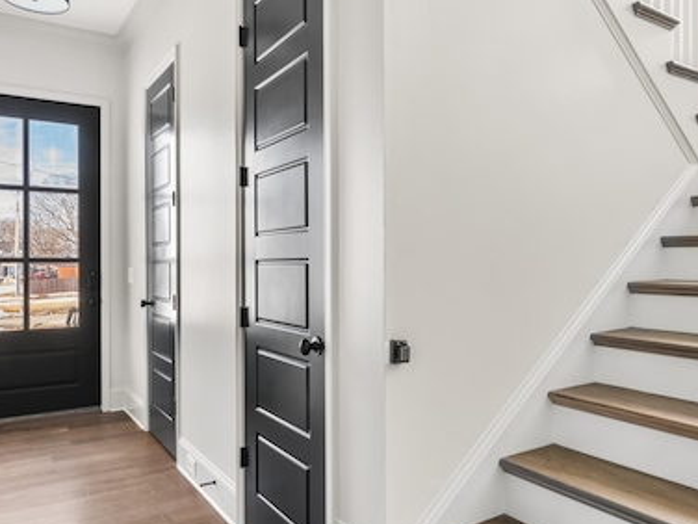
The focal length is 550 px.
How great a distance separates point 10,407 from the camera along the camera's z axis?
3926mm

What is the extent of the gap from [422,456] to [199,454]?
1609mm

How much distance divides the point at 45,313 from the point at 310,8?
3271 millimetres

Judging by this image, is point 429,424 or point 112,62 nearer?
point 429,424

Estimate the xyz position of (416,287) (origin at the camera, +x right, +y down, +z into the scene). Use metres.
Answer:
(0.20, 0.07, 1.67)

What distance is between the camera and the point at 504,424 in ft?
6.25

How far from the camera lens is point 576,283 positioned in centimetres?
214

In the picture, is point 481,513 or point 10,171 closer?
point 481,513

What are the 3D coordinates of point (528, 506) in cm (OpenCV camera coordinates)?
(57, 78, 183)

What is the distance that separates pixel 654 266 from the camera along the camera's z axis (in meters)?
2.45

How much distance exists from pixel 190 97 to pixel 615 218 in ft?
7.19

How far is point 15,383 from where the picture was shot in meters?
3.92

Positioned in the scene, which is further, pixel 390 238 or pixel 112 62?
pixel 112 62

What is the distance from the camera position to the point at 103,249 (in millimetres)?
4205

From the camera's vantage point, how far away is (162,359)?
349 centimetres

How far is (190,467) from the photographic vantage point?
2.99m

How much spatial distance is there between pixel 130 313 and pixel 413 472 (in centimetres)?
314

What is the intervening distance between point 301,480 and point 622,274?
4.94 ft

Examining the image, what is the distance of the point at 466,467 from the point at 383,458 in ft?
1.12

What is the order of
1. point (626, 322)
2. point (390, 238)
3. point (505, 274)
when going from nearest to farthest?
point (390, 238), point (505, 274), point (626, 322)

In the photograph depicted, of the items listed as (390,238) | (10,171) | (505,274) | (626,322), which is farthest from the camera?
(10,171)

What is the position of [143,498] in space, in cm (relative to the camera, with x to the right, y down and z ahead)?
(-105, 120, 275)

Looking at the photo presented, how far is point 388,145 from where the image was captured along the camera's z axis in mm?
1602
